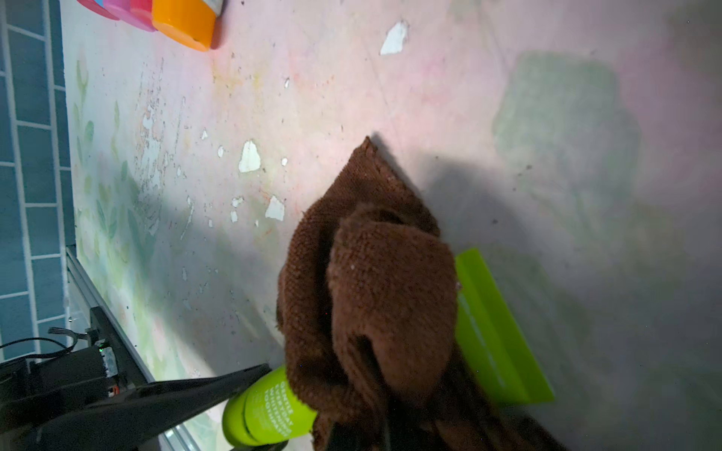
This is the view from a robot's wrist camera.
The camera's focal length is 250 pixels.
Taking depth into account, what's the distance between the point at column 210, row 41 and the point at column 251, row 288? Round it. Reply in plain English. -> Roughly 14 centimeters.
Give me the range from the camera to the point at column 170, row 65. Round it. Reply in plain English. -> Close to 19 centimeters.
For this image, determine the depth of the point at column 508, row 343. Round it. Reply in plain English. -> Around 8 centimeters.
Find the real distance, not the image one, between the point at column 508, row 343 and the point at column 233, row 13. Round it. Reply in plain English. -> Somewhere around 20 centimeters.
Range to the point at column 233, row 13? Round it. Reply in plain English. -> Close to 14 centimeters.
